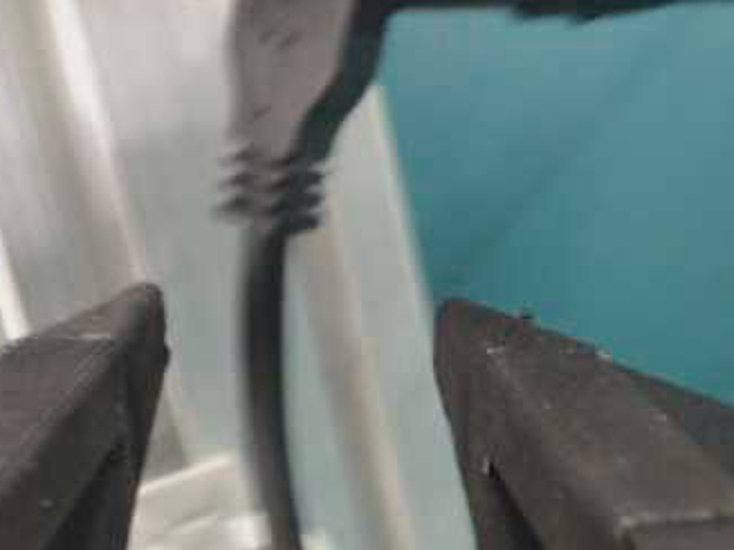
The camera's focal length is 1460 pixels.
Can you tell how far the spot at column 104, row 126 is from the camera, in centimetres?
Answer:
19.2 centimetres.
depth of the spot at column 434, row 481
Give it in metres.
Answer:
0.230 metres.
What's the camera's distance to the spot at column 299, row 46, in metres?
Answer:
0.138 metres.
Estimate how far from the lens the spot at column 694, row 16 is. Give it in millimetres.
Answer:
260 millimetres.
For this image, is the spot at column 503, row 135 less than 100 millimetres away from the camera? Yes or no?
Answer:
No.
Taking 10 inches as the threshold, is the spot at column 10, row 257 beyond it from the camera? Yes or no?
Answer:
No.
